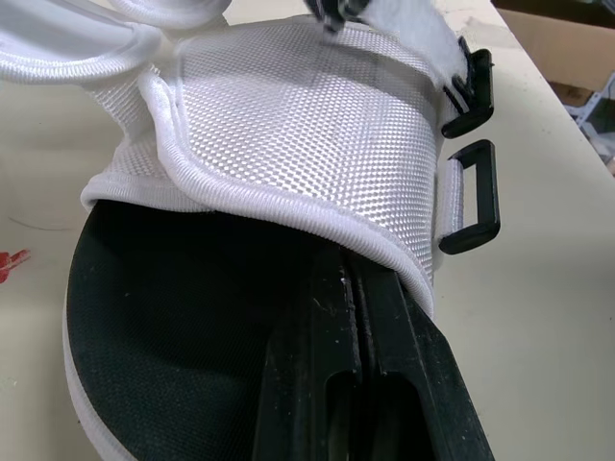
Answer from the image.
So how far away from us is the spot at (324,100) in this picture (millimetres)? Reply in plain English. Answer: In this image, the depth of the spot at (324,100) is roughly 103 millimetres.
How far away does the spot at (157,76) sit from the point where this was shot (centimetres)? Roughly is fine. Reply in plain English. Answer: The spot at (157,76) appears at a camera distance of 10 centimetres.
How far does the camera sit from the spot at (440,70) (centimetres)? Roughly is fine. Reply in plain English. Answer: The camera is separated from the spot at (440,70) by 13 centimetres.
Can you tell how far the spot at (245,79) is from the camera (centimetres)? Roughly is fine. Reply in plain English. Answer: The distance between the lens and the spot at (245,79) is 11 centimetres.
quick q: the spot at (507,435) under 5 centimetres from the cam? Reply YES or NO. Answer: NO
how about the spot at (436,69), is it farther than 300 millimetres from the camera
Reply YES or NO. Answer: NO
